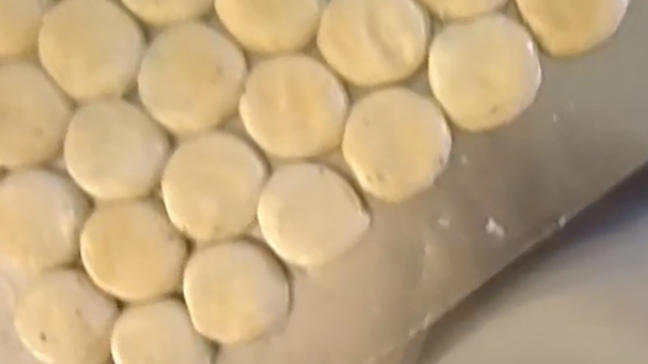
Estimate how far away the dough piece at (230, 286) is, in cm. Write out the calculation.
Opposite edges: (182, 292), (290, 292)
True span ~ 6.3 cm
Span in pixels = 290 - 182 = 108 px
Focal length ~ 850 px
Distance from the camera = focal length * true span / span in pixels = 850 * 6.3 / 108 = 49.6 cm
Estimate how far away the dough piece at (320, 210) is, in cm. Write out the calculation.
Opposite edges: (256, 217), (370, 217)
True span ~ 6.5 cm
Span in pixels = 370 - 256 = 114 px
Distance from the camera = focal length * true span / span in pixels = 850 * 6.5 / 114 = 48.5 cm
